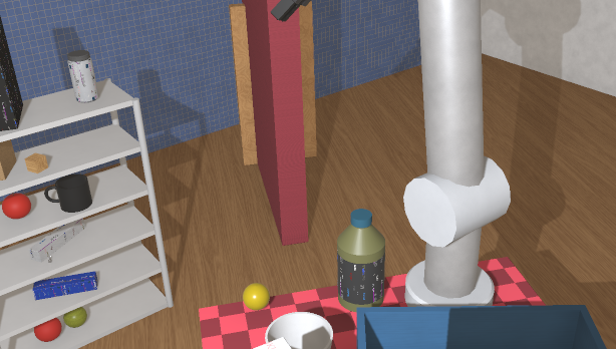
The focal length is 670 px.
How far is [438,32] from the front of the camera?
794 millimetres

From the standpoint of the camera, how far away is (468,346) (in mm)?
899

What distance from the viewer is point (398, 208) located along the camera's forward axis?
2.789 metres

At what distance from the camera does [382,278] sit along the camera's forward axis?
977mm

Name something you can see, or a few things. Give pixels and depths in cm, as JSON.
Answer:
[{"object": "ball", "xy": [256, 296], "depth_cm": 97.7}, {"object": "bottle", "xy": [360, 263], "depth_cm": 94.2}]

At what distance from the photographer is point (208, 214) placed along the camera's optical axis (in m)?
2.802

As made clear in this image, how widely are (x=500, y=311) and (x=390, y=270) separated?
5.156 ft

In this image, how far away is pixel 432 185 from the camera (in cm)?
86.4

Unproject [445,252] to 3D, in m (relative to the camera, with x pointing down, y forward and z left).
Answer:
(0.107, 0.918, -0.190)

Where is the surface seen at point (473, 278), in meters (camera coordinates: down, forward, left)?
(0.148, 0.950, -0.235)

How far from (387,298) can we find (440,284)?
0.323 feet

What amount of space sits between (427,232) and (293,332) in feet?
0.732

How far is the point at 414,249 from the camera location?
8.316ft

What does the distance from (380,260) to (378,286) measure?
45 mm

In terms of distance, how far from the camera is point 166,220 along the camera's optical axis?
109.19 inches
